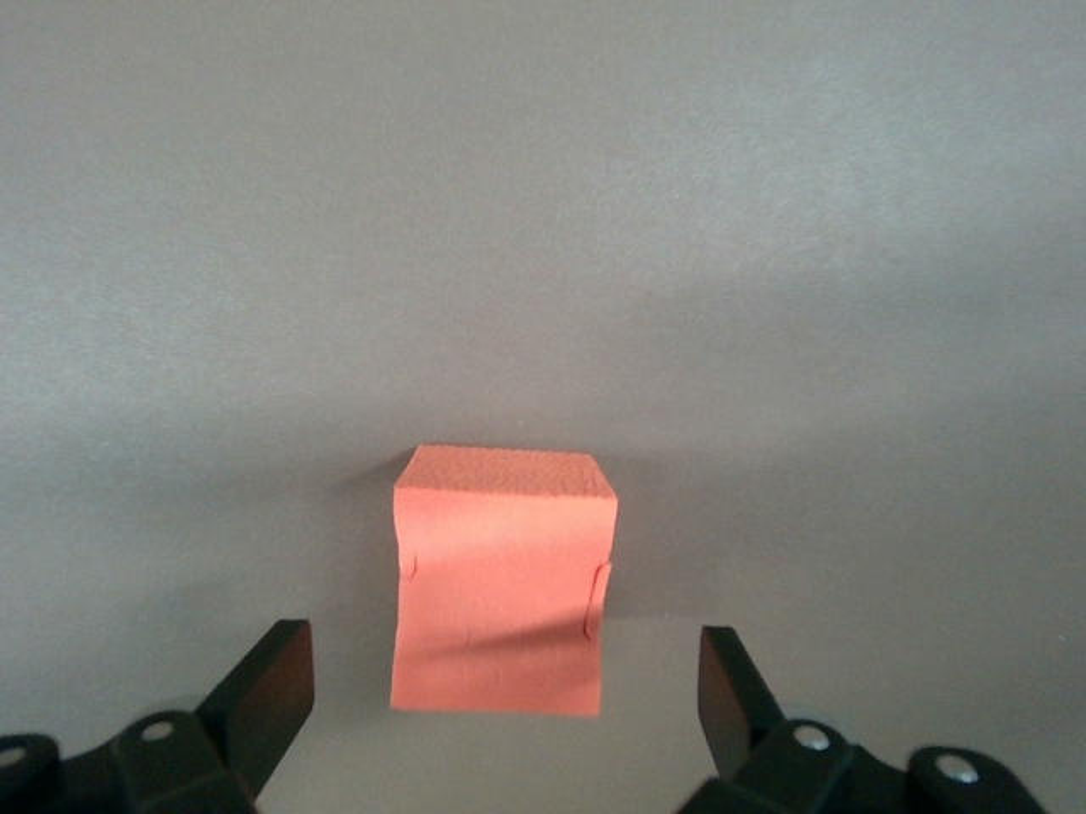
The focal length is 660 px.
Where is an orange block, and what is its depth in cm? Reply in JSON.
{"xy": [503, 575], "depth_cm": 17.1}
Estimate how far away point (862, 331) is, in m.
0.225
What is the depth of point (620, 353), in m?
0.222
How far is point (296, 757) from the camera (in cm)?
23.6
